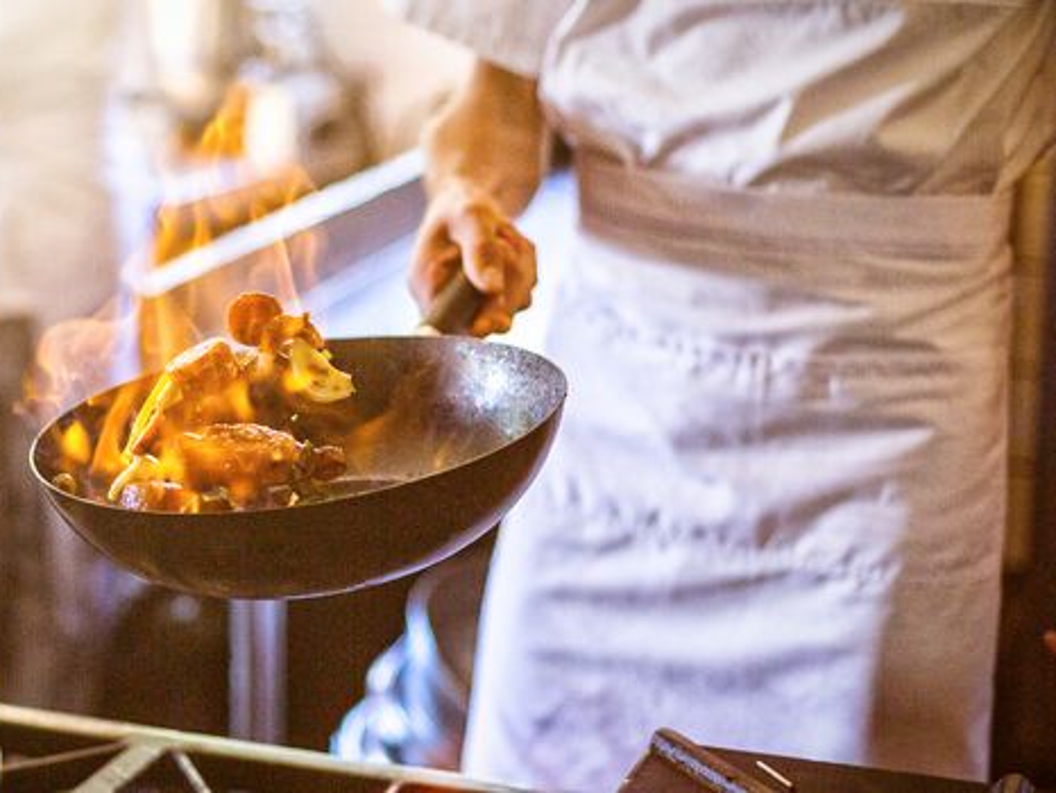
<question>Let me know the depth of the browned meat piece @ (252, 461). Report lengths in m. Roughly is fine.</question>
<answer>1.3m.</answer>
<question>What's your best estimate of how long the browned meat piece @ (252, 461) is, in m? Roughly is fine.</question>
<answer>0.1m.</answer>
<question>Is the browned meat piece @ (252, 461) more than 0.1m in width? Write 1 for yes and 0 for no.</question>
<answer>0</answer>
<question>Distance from the black wok @ (390, 492) to the browned meat piece @ (252, 461), in m? Roughly is fine.</question>
<answer>0.1m.</answer>
